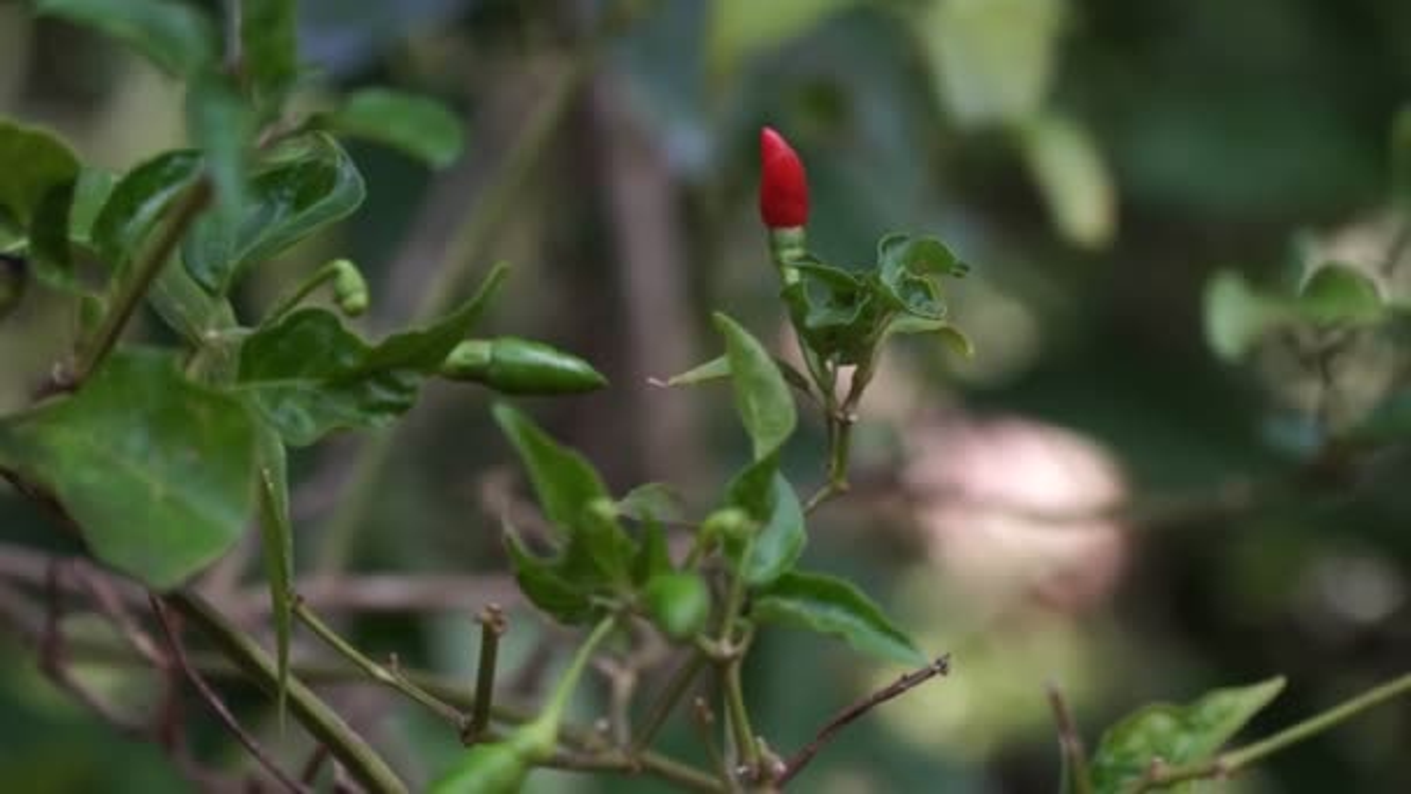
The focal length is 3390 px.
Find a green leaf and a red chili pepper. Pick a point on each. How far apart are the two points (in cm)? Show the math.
Green leaf: pixel (277, 546), depth ≈ 51.8 cm
Red chili pepper: pixel (780, 182), depth ≈ 54.1 cm
Gap in the image plane ≈ 9.6 cm
Depth gap = 54.1 − 51.8 = 2.3 cm
Total distance = √(gap in the image plane² + depth gap²) = √(9.6² + 2.3²) = 9.9 cm
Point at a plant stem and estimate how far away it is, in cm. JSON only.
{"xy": [142, 279], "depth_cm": 48.0}
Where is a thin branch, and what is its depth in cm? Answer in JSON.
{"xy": [381, 669], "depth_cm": 55.4}
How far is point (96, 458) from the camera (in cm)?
48.7
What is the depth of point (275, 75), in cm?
47.9
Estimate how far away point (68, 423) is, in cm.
49.1
